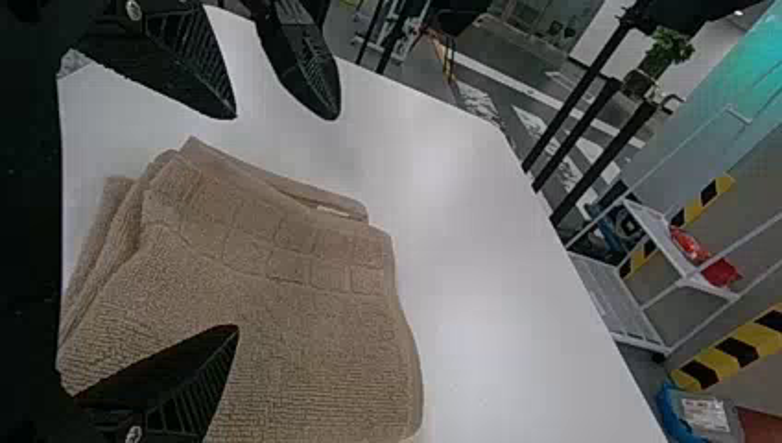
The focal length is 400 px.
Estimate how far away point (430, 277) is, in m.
0.382
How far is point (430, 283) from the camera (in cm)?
37.6
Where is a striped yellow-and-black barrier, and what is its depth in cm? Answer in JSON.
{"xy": [753, 342], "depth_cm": 162.3}
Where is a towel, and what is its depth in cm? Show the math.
Position in the image: (224, 244)
Opposite edges: (83, 248), (417, 365)
Apparent size = sqrt((417 - 83)^2 + (365 - 248)^2) = 354 px
Physical size ≈ 21.3 cm
Distance from the camera = focal length * physical size / apparent size = 400 * 21.3 / 354 = 24.1 cm
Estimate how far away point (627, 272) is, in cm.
222.7
